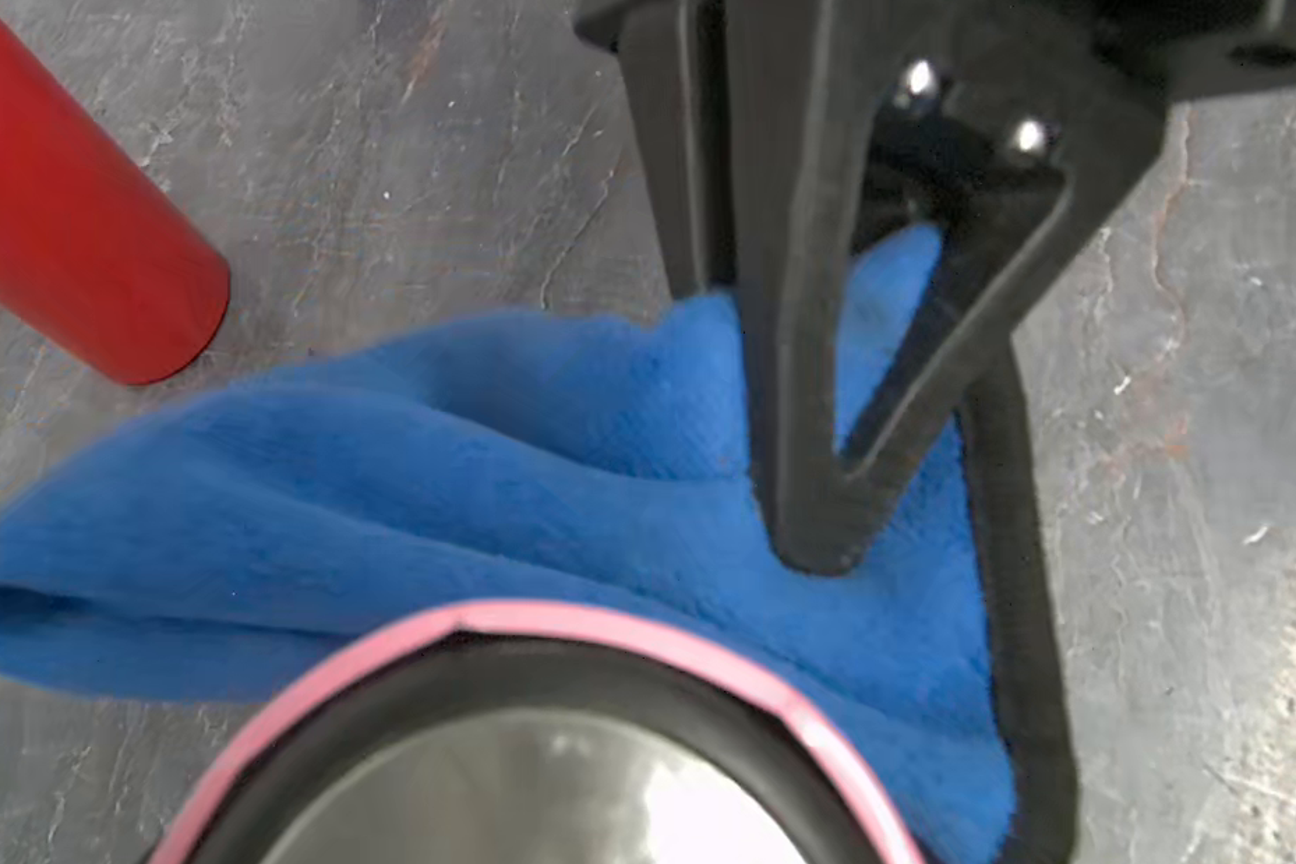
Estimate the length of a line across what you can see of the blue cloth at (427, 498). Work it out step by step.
Real span ~ 12.3 cm
Opposite edges: (114, 434), (985, 612)
Span in pixels = sqrt((985 - 114)**2 + (612 - 434)**2) = 889 px
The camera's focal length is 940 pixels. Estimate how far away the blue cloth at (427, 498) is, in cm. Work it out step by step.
Depth = focal length * real span / span in pixels = 940 * 12.3 / 889 = 13.0 cm
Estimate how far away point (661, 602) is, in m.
0.123
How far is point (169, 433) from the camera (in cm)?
12.9
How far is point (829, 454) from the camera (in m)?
0.130
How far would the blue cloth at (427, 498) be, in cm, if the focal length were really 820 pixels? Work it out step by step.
Depth = focal length * real span / span in pixels = 820 * 12.3 / 889 = 11.3 cm
